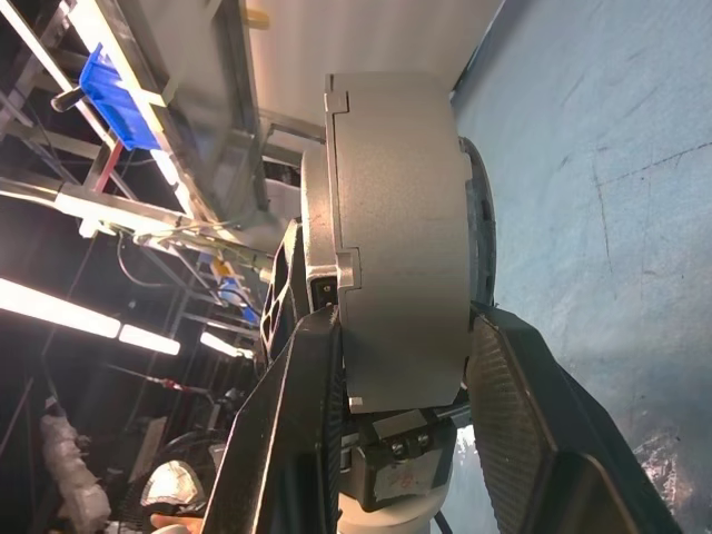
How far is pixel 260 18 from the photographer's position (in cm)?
73.7

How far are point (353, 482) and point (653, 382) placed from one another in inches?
4.97

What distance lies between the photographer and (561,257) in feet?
0.887

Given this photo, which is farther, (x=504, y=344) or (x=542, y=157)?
(x=542, y=157)

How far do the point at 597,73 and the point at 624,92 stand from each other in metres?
0.048

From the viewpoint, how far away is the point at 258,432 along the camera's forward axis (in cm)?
6.3

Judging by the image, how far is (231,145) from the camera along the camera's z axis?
84.3 centimetres

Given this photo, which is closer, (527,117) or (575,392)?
(575,392)

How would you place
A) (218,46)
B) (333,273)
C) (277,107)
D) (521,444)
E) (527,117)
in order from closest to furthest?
(521,444) < (333,273) < (527,117) < (218,46) < (277,107)

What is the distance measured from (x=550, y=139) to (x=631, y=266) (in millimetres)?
166

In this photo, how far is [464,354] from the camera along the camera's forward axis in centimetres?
9.0

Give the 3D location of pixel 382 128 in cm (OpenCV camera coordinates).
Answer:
(0.6, -2.9, 9.1)

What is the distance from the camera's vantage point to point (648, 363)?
0.180 metres

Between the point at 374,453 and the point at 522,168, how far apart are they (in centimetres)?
31.3

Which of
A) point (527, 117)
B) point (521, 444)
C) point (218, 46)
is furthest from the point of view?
point (218, 46)

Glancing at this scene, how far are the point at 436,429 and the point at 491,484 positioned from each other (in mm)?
64

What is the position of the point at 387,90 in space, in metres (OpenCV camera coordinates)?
(0.008, -0.039, 0.097)

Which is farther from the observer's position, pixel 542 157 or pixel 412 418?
pixel 542 157

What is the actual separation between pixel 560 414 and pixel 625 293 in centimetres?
17.3

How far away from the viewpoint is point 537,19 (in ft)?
1.487

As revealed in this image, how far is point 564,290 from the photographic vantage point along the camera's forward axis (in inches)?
10.11

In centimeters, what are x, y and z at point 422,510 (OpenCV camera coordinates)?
(2.5, 8.7, 15.8)

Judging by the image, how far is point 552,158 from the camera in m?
0.324
